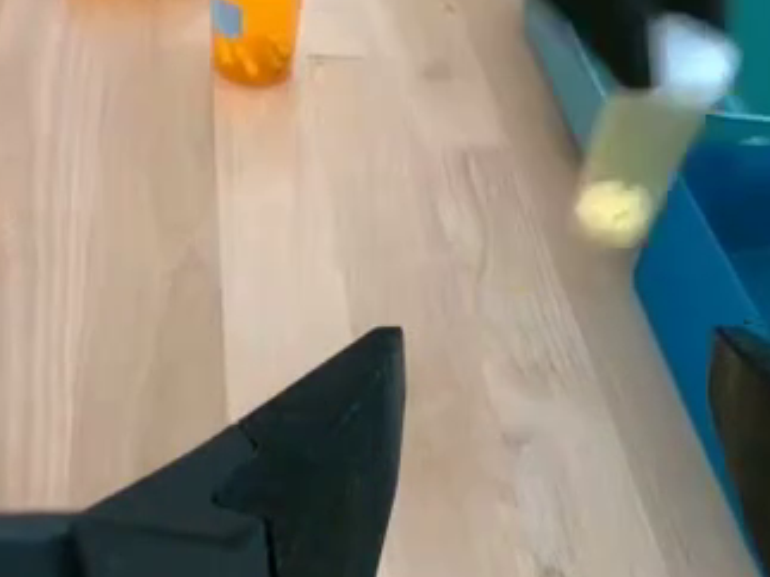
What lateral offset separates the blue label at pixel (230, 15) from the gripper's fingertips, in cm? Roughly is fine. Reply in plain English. Best guess: 12 centimeters left.
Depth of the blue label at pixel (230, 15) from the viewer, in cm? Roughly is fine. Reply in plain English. It's about 34 centimeters away.
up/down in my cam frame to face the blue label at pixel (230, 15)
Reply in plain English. Up, toward the blue label at pixel (230, 15).
